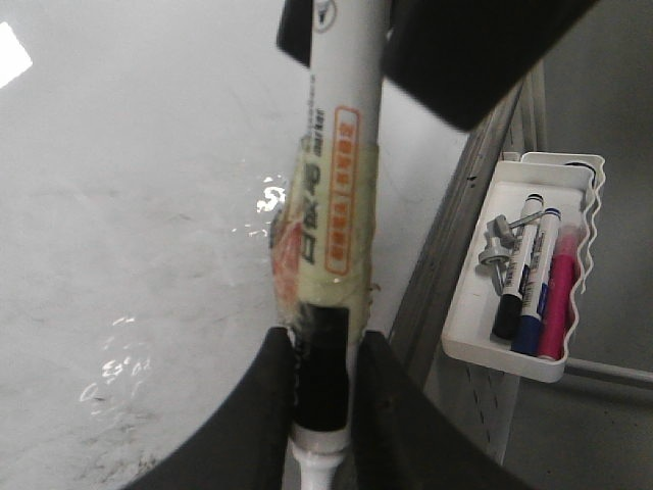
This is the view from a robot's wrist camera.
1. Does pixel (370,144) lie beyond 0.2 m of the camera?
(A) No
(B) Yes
A
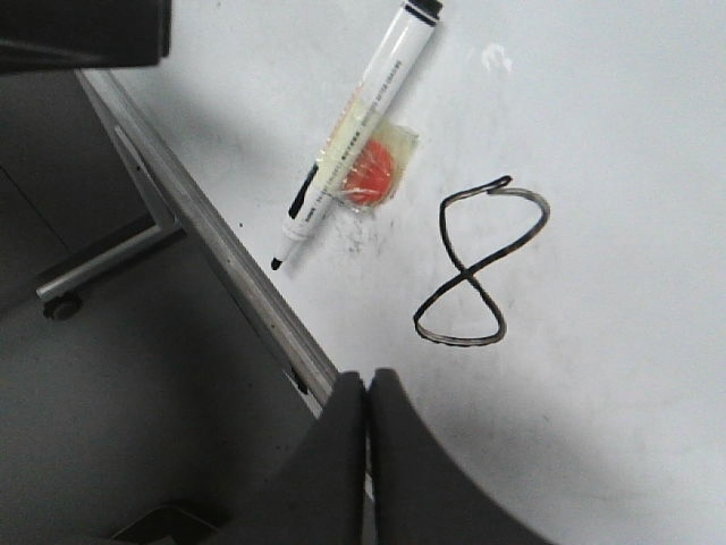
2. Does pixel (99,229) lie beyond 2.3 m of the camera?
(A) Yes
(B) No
B
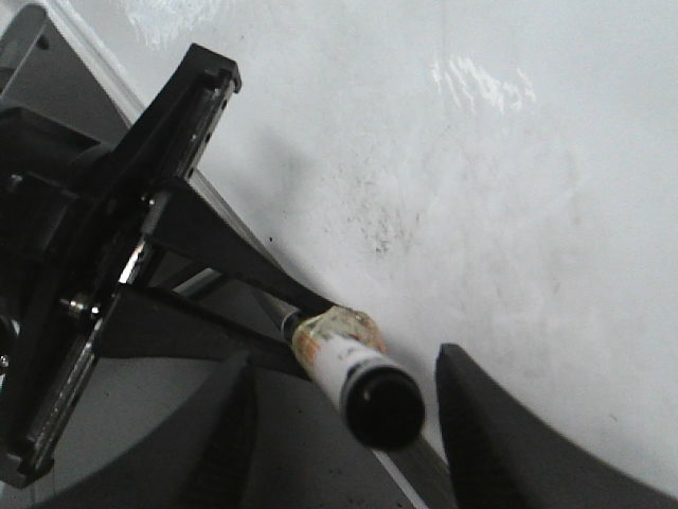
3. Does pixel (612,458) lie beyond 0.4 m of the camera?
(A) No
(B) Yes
A
